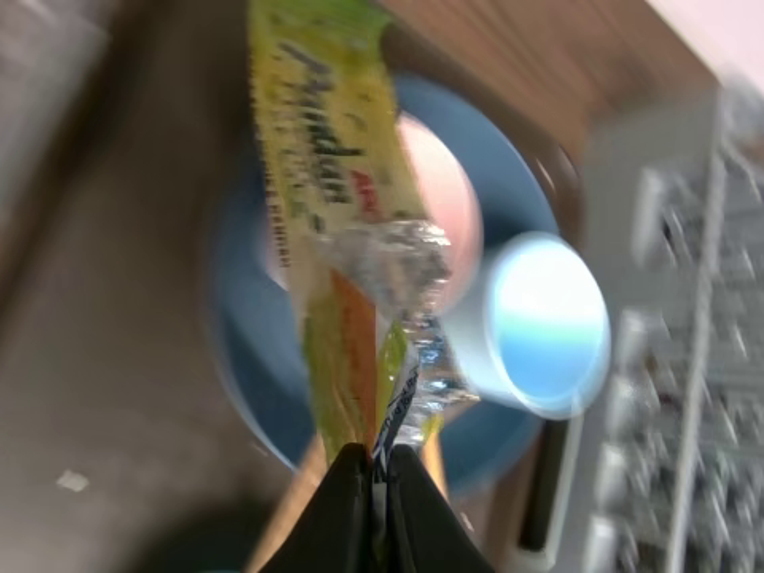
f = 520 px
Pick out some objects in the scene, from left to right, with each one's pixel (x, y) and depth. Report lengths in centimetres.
blue plate: [252, 328]; 24.4 cm
white cup: [530, 331]; 24.7 cm

